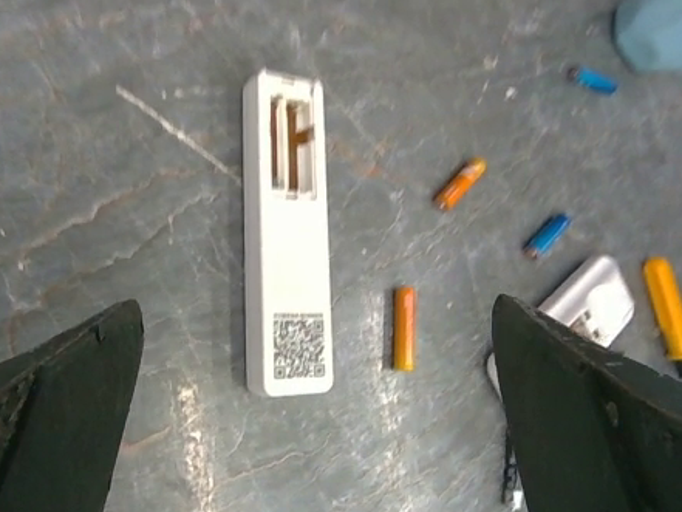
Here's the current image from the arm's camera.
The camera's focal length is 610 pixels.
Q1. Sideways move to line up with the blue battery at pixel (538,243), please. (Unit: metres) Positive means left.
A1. -0.138

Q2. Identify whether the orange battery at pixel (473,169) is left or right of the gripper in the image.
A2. right

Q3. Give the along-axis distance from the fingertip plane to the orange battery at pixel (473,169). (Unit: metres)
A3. 0.179

